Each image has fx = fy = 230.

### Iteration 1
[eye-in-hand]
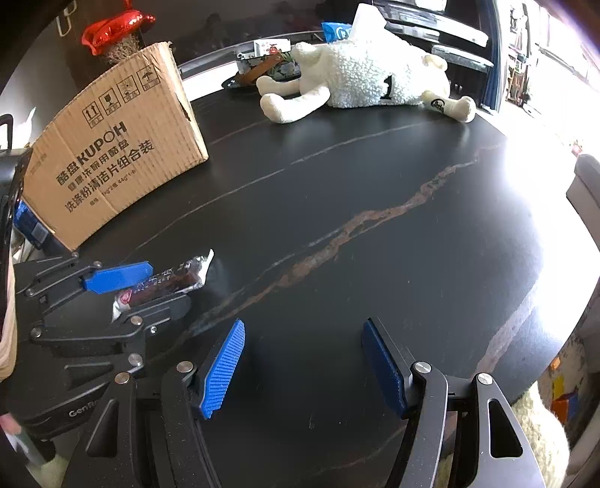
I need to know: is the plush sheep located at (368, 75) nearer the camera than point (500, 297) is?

no

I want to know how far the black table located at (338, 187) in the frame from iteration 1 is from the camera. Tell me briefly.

The black table located at (338, 187) in the frame from iteration 1 sits about 0.185 meters away.

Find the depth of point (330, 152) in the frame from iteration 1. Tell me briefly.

Roughly 0.213 meters.


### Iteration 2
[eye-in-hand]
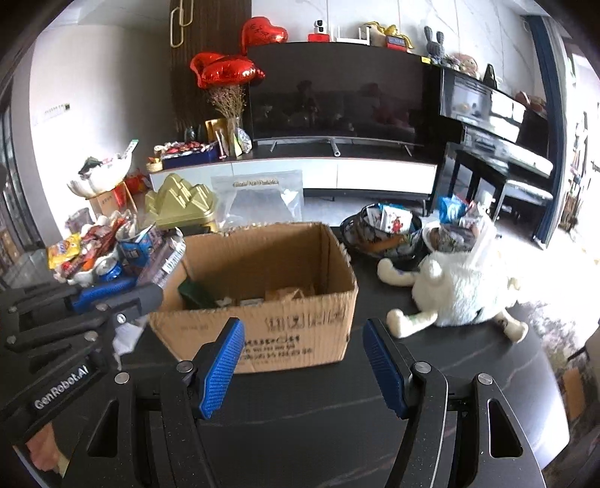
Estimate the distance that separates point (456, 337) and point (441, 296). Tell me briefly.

Around 0.091 meters, point to point.

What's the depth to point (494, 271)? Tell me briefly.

Around 0.310 meters.


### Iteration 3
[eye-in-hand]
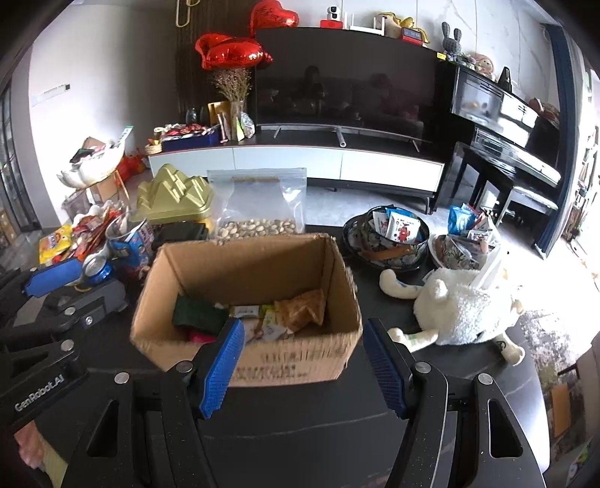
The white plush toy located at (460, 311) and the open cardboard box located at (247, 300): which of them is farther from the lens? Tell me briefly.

The open cardboard box lies farther out.

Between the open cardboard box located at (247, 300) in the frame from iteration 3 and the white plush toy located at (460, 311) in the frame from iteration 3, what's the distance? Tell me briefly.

Looks like 0.343 meters.

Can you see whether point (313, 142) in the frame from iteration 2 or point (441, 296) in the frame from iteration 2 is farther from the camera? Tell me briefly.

Point (313, 142) in the frame from iteration 2 is the farther one.

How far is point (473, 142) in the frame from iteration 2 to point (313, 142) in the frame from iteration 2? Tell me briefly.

The distance is about 1.110 meters.

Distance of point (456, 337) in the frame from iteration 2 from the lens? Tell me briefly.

Close to 0.329 meters.

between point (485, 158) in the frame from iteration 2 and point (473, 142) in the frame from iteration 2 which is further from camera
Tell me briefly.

Point (485, 158) in the frame from iteration 2, it's more distant.

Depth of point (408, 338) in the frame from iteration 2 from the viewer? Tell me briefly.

Roughly 0.340 meters.

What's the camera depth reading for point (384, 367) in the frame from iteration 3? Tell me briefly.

Maybe 0.080 meters.

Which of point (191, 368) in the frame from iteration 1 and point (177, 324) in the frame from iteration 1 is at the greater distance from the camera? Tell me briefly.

Looks like point (177, 324) in the frame from iteration 1.

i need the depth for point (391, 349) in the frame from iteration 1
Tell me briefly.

I'd say 0.083 meters.

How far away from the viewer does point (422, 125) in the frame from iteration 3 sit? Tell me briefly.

Somewhere near 1.277 meters.

